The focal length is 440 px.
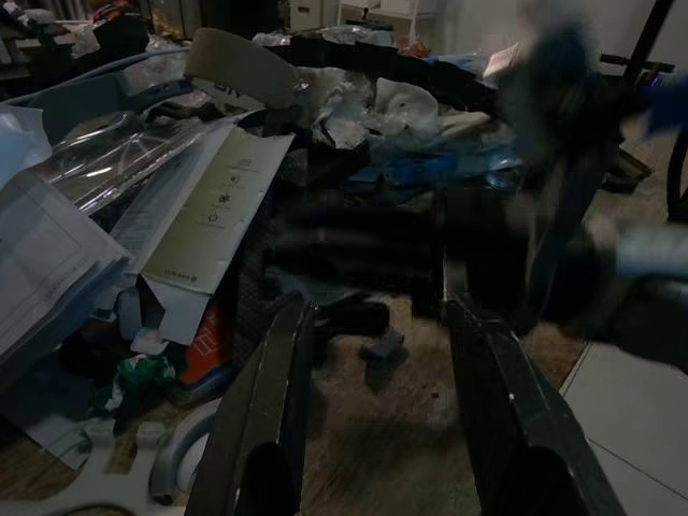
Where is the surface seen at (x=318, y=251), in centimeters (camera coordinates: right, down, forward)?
(-1.4, -0.3, 20.9)

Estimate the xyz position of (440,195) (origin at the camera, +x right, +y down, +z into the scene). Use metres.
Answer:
(0.041, -0.028, 0.198)

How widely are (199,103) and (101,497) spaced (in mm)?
260

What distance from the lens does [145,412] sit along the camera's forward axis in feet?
0.672

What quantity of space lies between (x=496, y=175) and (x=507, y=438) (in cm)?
34.4

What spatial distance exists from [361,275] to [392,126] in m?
0.197

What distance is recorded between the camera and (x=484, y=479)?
80mm

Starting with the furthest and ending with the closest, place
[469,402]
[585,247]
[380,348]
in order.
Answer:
[380,348]
[585,247]
[469,402]

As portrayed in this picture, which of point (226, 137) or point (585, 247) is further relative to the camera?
point (226, 137)

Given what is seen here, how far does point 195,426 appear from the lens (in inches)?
7.73

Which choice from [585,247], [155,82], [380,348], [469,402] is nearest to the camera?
[469,402]

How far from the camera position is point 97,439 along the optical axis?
18.7cm

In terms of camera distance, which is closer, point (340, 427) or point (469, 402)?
point (469, 402)

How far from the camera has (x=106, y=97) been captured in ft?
0.992

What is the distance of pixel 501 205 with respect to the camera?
183 mm

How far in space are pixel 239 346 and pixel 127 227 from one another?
0.322 feet

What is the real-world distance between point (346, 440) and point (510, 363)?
14.5 centimetres

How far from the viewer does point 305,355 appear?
9.2 centimetres

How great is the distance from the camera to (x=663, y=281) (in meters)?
0.175

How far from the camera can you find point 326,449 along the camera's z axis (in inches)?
7.89

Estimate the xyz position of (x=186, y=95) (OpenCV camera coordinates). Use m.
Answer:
(-0.121, -0.121, 0.327)

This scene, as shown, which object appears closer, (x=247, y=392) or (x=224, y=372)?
(x=247, y=392)

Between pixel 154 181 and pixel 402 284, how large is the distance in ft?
0.534
